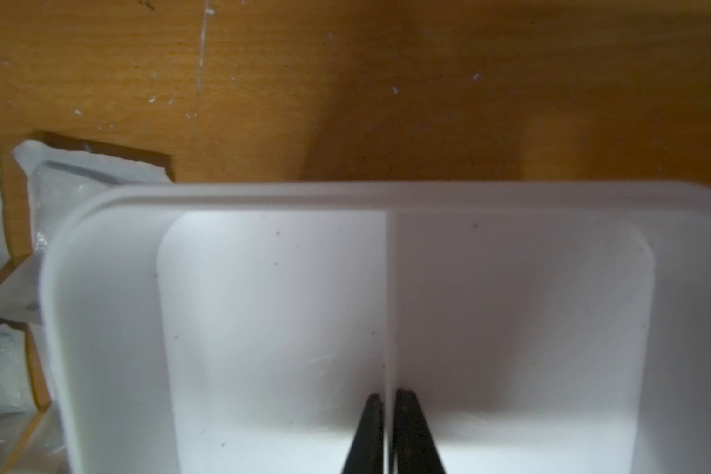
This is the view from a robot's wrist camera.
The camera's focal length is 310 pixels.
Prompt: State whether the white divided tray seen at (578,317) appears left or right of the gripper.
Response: right

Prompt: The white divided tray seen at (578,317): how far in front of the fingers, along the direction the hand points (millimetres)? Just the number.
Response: 6

